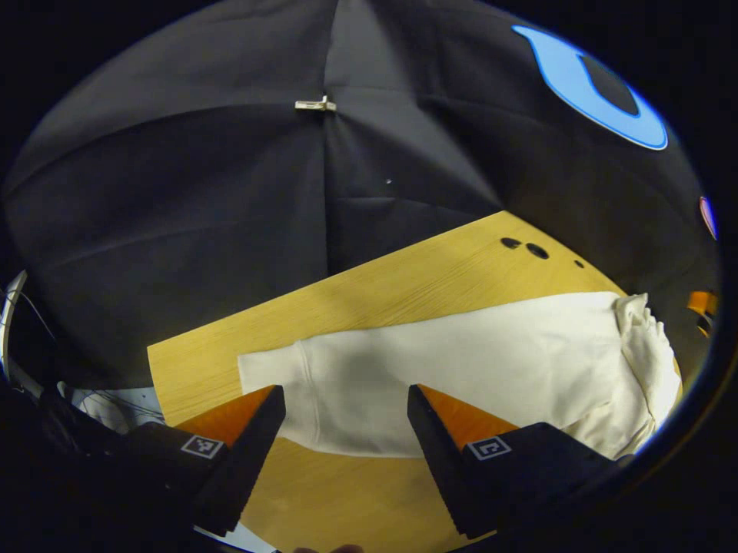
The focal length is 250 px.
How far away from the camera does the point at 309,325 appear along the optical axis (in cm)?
23.8

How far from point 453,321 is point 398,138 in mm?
495

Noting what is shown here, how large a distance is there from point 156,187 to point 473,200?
78.0 cm

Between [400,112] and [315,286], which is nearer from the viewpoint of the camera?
[315,286]

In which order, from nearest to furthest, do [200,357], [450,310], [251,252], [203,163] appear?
[200,357] → [450,310] → [203,163] → [251,252]

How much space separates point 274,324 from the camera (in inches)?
9.21

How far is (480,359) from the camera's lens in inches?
8.44

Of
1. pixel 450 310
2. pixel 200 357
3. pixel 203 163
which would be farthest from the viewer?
pixel 203 163

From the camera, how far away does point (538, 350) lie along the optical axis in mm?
223

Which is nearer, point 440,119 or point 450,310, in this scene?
point 450,310

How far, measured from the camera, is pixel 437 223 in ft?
1.96

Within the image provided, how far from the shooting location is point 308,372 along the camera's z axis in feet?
0.63

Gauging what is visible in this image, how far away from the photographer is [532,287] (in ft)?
1.08

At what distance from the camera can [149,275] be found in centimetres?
47.4

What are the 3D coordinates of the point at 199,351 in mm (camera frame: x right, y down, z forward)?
(-170, 86, 195)

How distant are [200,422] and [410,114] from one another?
0.67 m

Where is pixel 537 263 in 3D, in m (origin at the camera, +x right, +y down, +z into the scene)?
(0.319, -0.029, 0.385)

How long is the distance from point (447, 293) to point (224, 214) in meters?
0.53

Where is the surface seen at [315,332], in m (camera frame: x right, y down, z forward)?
(-0.052, 0.062, 0.232)

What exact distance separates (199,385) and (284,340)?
10.1 centimetres

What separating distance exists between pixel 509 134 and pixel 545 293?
1.216 ft

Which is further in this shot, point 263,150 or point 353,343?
point 263,150

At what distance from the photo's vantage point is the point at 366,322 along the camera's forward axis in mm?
248
